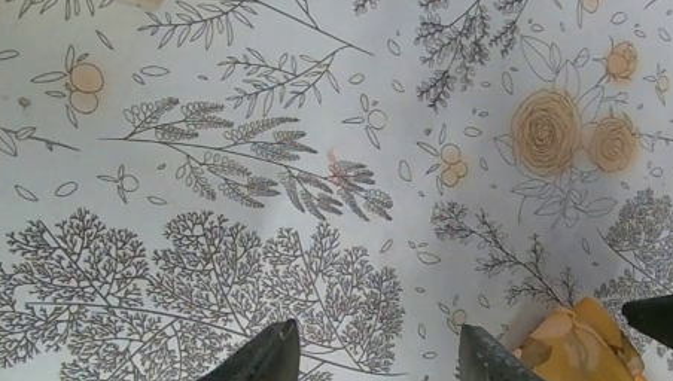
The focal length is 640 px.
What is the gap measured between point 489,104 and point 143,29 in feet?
0.465

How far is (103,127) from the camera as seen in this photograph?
0.739 ft

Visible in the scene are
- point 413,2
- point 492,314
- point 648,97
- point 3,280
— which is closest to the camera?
point 3,280

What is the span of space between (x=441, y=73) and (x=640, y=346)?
0.182 meters

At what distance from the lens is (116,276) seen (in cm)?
22.8

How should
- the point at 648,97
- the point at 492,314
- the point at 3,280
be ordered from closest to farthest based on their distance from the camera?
the point at 3,280 < the point at 492,314 < the point at 648,97

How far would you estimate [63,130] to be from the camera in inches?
8.70

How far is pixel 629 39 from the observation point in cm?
30.5

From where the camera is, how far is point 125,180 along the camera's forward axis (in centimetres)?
22.8

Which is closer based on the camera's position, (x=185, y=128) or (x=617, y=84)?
(x=185, y=128)

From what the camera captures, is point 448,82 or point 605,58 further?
point 605,58

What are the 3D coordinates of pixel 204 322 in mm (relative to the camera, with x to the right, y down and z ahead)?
(-49, 50, 240)

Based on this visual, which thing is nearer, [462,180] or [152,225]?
[152,225]

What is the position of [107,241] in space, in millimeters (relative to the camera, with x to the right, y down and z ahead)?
(-79, 18, 227)

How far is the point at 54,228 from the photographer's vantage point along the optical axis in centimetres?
22.1

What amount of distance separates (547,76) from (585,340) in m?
0.119

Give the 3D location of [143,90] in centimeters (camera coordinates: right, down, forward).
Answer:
(-6.5, -3.4, 22.9)

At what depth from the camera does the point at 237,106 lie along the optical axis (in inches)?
9.48

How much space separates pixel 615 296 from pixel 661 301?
4.3cm

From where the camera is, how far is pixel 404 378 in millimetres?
271

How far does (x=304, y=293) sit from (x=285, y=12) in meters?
0.107

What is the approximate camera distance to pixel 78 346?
22.5 centimetres

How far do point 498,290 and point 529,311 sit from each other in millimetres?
22
